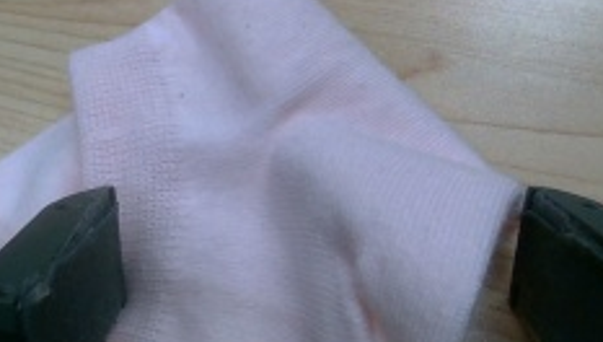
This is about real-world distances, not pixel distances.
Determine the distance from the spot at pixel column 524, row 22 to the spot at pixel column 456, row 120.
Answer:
3.4 centimetres
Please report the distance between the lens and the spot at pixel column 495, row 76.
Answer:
13.1 centimetres
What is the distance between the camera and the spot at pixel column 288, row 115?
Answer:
10.4 centimetres
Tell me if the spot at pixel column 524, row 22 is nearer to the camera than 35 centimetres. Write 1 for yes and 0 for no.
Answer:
1
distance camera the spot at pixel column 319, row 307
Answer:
8.7 centimetres
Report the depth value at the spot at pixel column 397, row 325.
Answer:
8.2 centimetres
